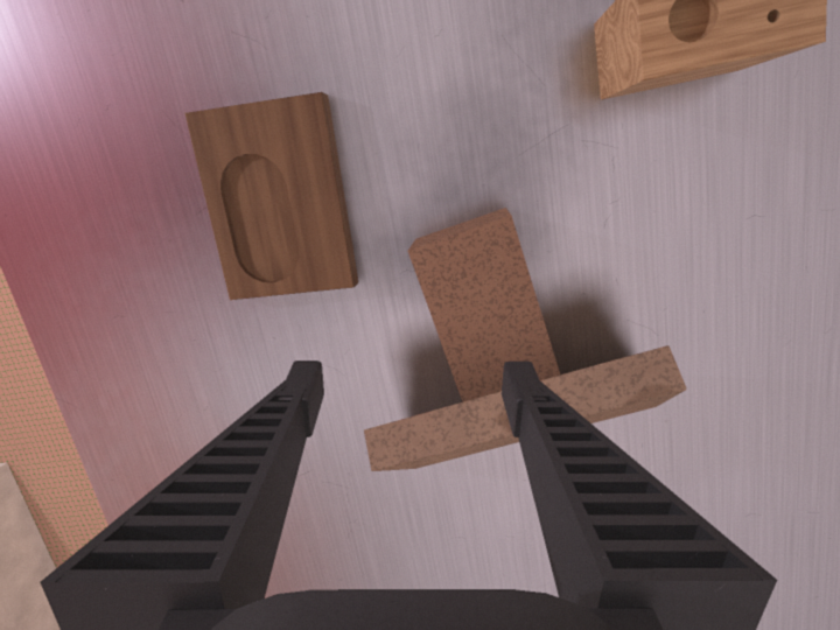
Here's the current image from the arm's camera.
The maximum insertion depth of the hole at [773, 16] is 0.4 centimetres.
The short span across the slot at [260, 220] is 3.5 centimetres.
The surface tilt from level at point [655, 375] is 34°.
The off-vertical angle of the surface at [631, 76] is 0°.
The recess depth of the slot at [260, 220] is 0.4 centimetres.
